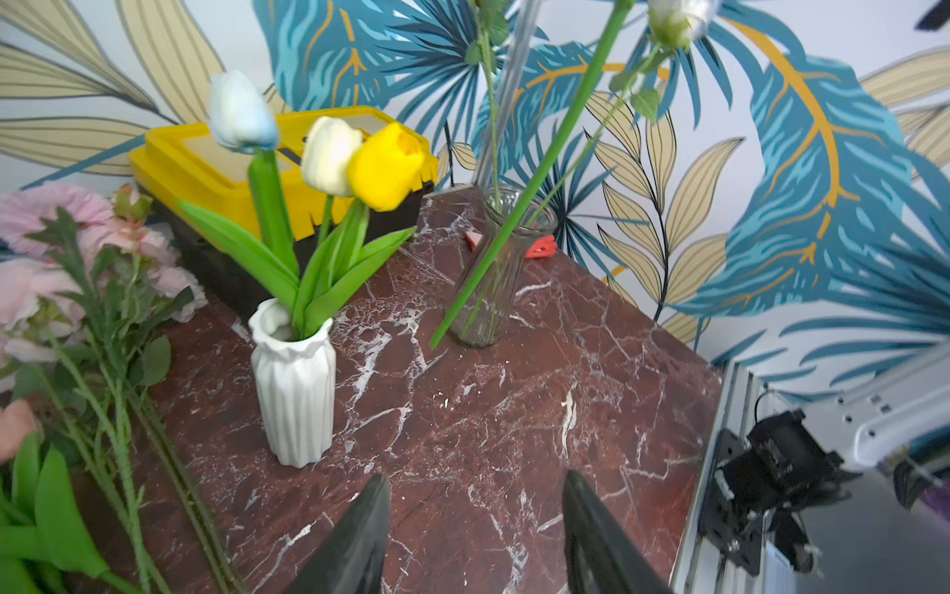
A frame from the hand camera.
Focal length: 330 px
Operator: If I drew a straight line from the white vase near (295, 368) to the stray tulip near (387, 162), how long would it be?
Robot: 16.0 centimeters.
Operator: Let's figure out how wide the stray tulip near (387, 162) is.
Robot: 4.5 centimeters.
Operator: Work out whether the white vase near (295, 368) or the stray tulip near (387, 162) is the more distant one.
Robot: The white vase.
